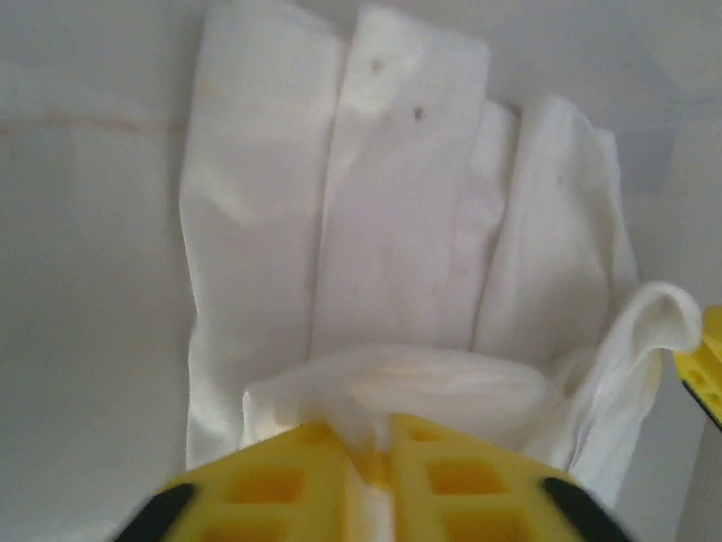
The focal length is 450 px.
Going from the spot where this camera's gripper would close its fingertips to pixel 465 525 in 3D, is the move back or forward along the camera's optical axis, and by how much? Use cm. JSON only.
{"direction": "back", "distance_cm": 3.4}

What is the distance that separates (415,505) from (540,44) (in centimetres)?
19.0

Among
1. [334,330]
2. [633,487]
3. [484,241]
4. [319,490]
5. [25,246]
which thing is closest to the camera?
[319,490]

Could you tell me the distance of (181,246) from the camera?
0.11 m

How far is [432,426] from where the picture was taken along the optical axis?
0.274 feet

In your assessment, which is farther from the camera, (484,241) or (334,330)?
(484,241)

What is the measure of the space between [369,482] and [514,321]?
0.12m

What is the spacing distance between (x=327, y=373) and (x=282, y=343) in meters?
0.01

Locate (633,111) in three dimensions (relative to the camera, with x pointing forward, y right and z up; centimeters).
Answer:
(25.1, 15.5, 9.1)

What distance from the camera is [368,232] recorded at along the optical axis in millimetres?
137

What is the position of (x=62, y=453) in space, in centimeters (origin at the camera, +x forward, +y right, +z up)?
(9.8, -6.7, -4.1)

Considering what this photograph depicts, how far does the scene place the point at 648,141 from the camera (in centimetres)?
27.2

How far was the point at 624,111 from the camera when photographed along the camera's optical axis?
0.24m

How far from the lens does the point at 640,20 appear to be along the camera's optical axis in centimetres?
23.6

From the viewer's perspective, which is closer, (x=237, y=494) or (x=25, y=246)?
(x=237, y=494)

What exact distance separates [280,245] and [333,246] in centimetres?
1.7

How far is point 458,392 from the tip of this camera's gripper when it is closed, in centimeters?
6.3

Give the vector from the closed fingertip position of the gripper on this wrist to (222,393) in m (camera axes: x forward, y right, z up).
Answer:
(0.025, -0.039, 0.002)

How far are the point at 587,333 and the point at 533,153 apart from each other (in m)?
0.09

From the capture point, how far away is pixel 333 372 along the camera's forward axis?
127 millimetres

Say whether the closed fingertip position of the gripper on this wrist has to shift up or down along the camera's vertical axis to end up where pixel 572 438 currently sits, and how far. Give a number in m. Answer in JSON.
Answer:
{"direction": "down", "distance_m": 0.029}

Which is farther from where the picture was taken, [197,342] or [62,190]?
[197,342]

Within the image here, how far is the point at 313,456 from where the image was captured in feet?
0.24

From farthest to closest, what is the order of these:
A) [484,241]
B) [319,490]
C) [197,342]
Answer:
[484,241], [197,342], [319,490]

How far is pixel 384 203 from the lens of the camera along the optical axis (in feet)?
0.45

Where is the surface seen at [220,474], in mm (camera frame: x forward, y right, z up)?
(67, -21, -31)

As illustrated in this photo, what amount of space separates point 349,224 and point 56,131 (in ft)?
0.24
